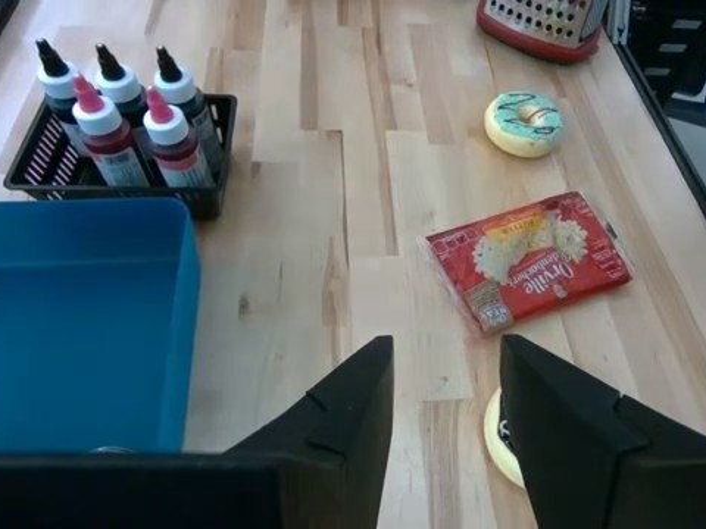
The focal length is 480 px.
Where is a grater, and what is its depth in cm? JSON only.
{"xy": [552, 28], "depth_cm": 55.9}
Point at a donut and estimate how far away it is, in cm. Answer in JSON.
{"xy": [522, 115], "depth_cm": 49.3}
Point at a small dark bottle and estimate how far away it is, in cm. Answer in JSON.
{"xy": [178, 90], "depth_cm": 35.7}
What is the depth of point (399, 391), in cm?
35.3
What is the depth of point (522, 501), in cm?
32.1
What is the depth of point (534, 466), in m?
0.085
